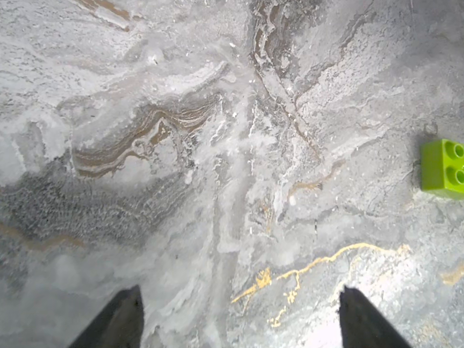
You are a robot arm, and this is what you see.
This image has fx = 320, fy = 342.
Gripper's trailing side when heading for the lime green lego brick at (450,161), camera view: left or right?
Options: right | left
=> left
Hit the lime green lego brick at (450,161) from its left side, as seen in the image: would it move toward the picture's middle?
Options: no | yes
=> no
